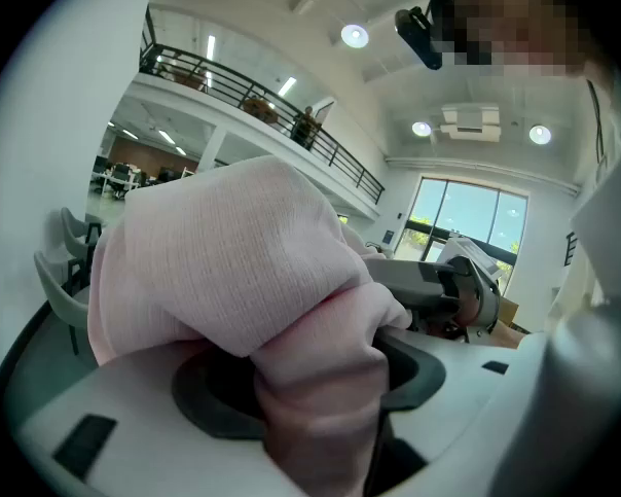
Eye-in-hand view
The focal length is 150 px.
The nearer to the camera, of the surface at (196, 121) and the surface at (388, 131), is the surface at (196, 121).
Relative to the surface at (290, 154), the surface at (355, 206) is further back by 1.6 meters.
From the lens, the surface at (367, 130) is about 4.4 meters away.
